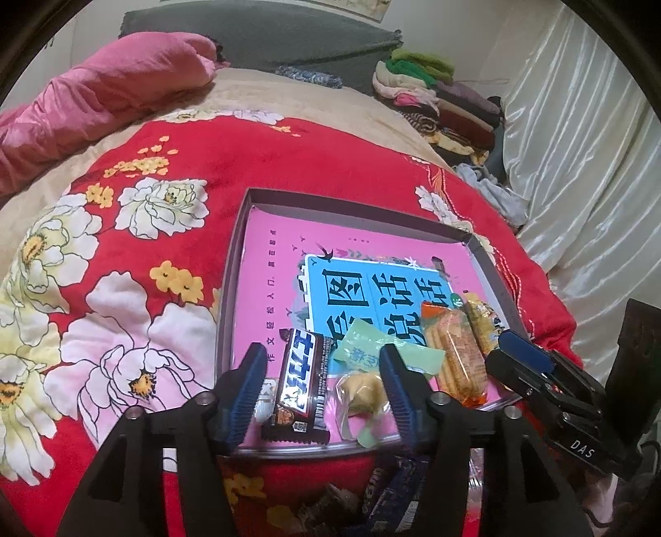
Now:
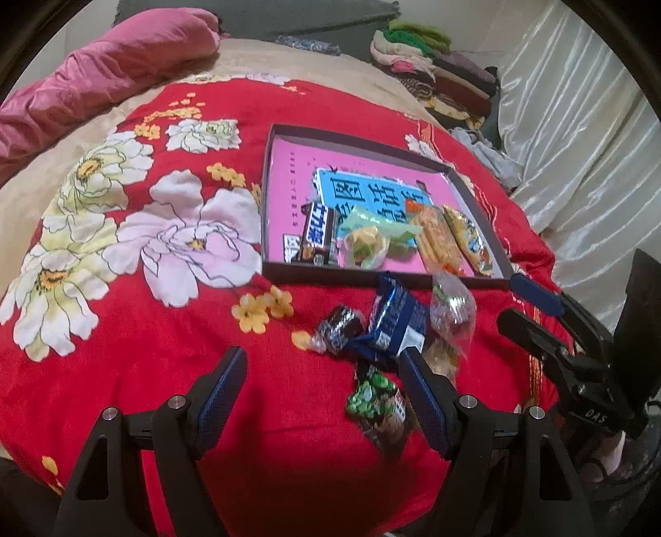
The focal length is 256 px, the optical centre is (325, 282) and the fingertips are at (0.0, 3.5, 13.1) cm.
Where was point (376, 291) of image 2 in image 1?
[375, 462]
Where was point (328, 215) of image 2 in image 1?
[315, 350]
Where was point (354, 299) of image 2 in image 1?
[344, 474]
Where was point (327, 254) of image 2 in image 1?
[312, 419]
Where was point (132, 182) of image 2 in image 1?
[68, 283]
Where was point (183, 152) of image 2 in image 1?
[129, 236]
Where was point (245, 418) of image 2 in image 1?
out of view
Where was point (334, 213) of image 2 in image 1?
[324, 342]
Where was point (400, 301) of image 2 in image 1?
[406, 480]
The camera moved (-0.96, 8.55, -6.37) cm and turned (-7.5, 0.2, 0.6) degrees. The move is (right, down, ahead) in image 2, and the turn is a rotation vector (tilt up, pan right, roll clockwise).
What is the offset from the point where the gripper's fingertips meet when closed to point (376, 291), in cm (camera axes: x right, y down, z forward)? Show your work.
In image 1: (375, 462)
Lens distortion: too large to triangulate
Depth: about 20.8 cm
Right of the camera = (x - centre x) * depth / focal length = (376 - 325) * 20.8 / 256 = 4.1 cm
Down from the camera = (y - centre y) * depth / focal length = (291 - 282) * 20.8 / 256 = 0.7 cm
From the fingertips = (right, down, depth) - fingertips = (4.1, 0.7, 20.8) - (0.0, 3.5, 13.1) = (4.1, -2.8, 7.7) cm
If I closed now, would that point be between the fingertips? no
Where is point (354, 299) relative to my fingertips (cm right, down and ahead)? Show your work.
In image 1: (344, 474)
Lens distortion: too large to triangulate
Depth: about 20.1 cm
Right of the camera = (x - centre x) * depth / focal length = (354 - 325) * 20.1 / 256 = 2.3 cm
Down from the camera = (y - centre y) * depth / focal length = (299 - 282) * 20.1 / 256 = 1.3 cm
From the fingertips = (right, down, depth) - fingertips = (2.3, 1.3, 20.1) - (0.0, 3.5, 13.1) = (2.3, -2.2, 7.0) cm
If I closed now, would that point be between the fingertips? no
